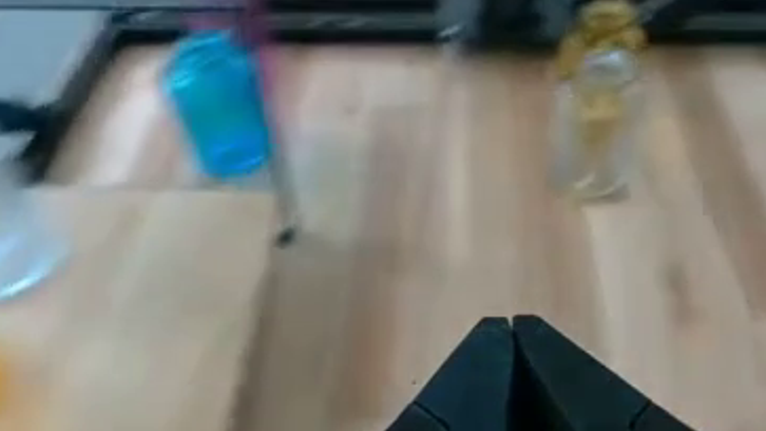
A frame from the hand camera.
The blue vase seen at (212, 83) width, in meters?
About 0.058 m
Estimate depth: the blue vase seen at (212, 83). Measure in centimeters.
About 46.9 cm
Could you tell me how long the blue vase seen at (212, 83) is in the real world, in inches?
About 4.1 in
